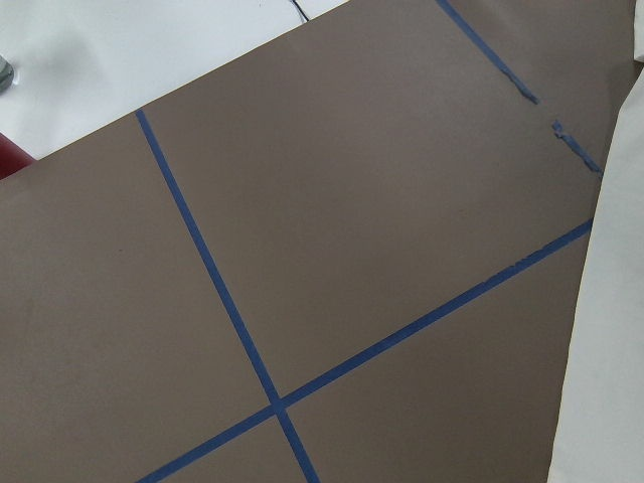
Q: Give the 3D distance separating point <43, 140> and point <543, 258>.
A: Estimated: 70.7 centimetres.
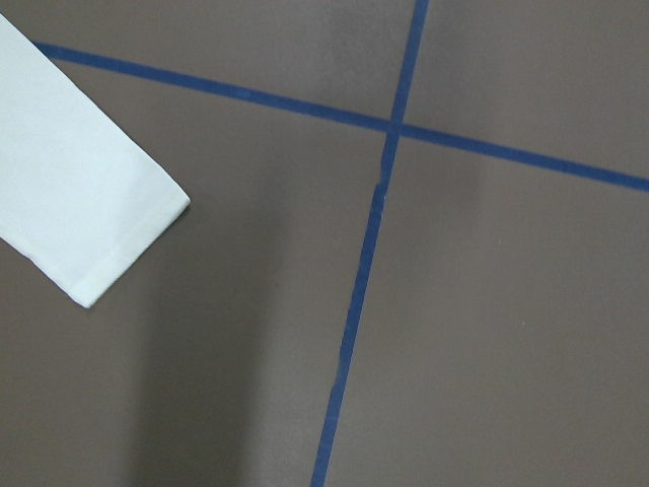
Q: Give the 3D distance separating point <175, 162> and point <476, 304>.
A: Estimated: 25.6 centimetres.
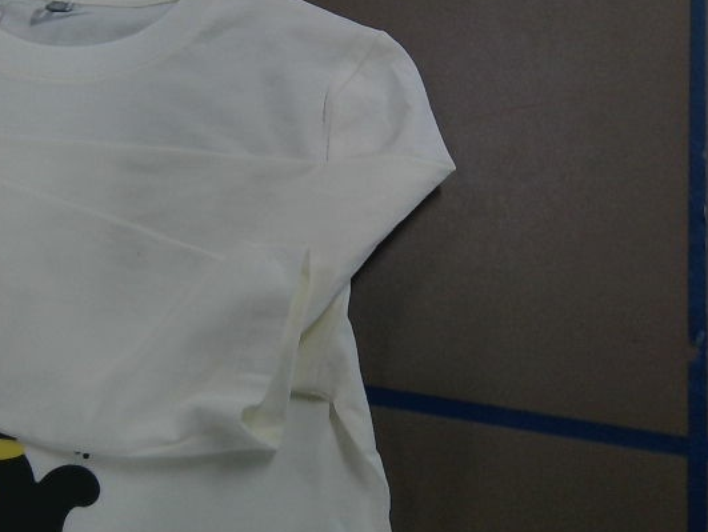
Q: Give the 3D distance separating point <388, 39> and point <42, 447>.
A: Estimated: 30.3 centimetres.
